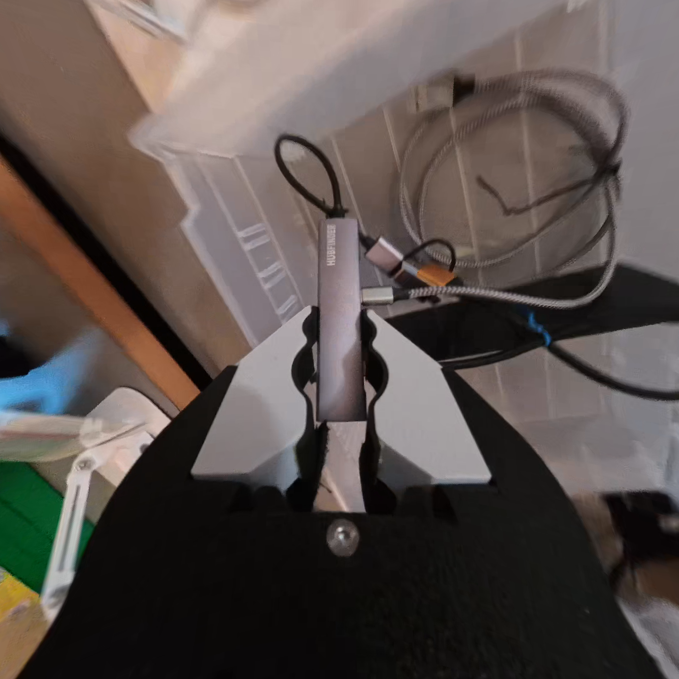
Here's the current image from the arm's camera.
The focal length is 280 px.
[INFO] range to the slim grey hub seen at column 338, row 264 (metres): 0.146
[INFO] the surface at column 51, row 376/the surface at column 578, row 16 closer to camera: surface at column 578, row 16
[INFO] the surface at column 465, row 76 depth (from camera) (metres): 0.154
